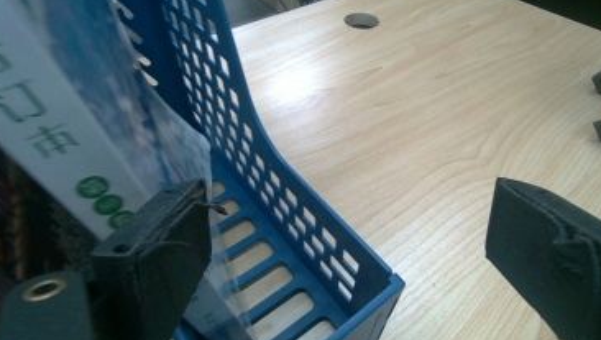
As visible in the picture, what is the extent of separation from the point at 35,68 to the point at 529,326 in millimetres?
275

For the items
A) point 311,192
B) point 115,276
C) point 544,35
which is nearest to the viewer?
point 115,276

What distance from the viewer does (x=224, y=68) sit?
20.8 centimetres

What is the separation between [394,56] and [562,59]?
0.699 ft

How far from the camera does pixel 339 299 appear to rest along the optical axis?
22.1 centimetres

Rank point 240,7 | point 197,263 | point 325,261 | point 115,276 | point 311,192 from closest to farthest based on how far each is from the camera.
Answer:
point 115,276
point 197,263
point 311,192
point 325,261
point 240,7

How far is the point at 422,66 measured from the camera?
42.5 centimetres

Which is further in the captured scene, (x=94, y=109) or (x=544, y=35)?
(x=544, y=35)

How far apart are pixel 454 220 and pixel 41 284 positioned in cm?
27.0

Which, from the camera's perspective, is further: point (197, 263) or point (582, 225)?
point (197, 263)

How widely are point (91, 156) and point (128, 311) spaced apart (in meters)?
0.038

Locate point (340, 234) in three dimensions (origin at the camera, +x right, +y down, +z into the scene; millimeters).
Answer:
(20, 31, 173)

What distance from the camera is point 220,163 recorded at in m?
0.308

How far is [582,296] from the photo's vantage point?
64 mm

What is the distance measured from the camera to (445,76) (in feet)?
1.346

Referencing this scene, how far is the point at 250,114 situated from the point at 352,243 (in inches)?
3.61

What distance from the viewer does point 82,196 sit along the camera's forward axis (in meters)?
0.087

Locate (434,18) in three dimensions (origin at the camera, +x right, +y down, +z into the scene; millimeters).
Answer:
(193, -218, 509)

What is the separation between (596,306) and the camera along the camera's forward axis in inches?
2.39

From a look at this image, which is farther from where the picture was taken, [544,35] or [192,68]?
[544,35]

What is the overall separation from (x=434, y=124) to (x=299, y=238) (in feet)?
0.668

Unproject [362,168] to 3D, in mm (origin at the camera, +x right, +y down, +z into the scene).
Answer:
(55, -1, 313)

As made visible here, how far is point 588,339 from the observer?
0.204 ft
